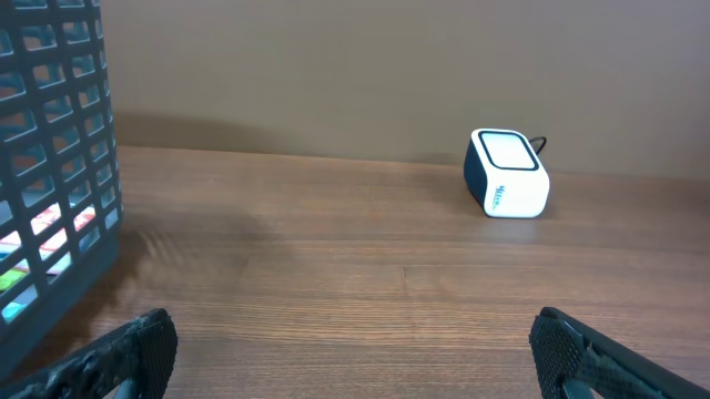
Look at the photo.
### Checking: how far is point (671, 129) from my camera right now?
Point (671, 129) sits about 61.8 cm away.

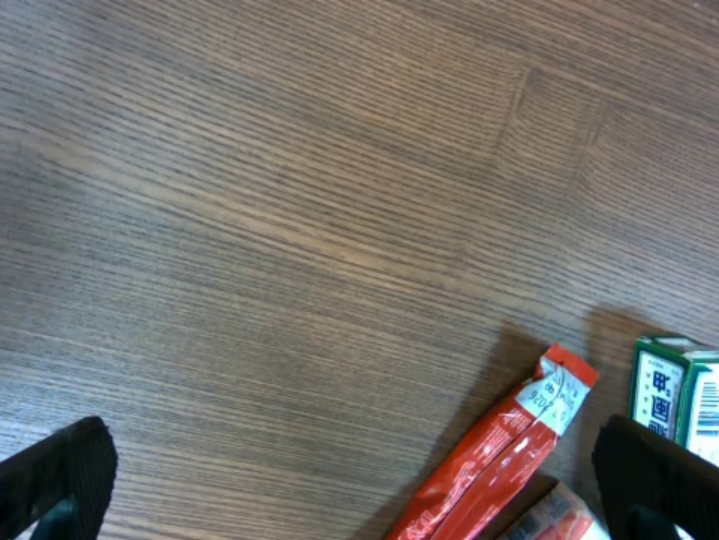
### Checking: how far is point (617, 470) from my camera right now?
Point (617, 470) sits about 8.8 cm away.

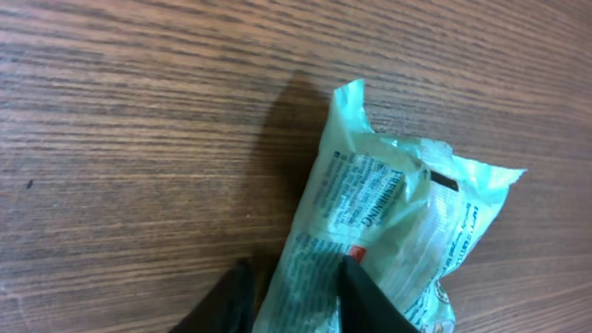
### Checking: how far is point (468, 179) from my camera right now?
Point (468, 179) sits about 9.9 cm away.

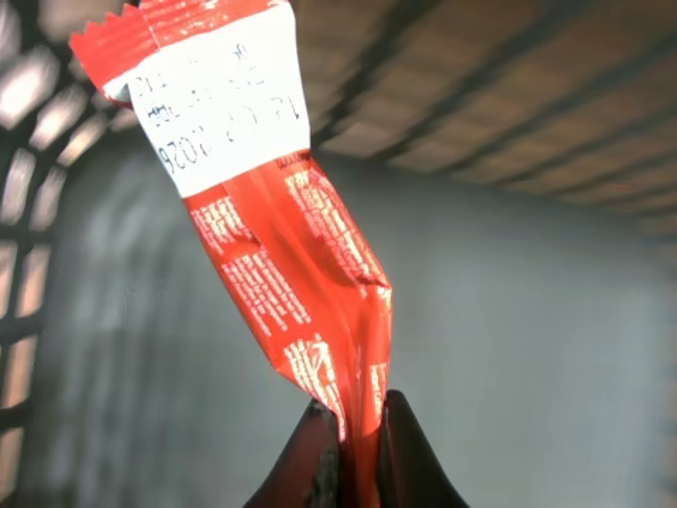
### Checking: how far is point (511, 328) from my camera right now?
Point (511, 328) sits about 25.1 cm away.

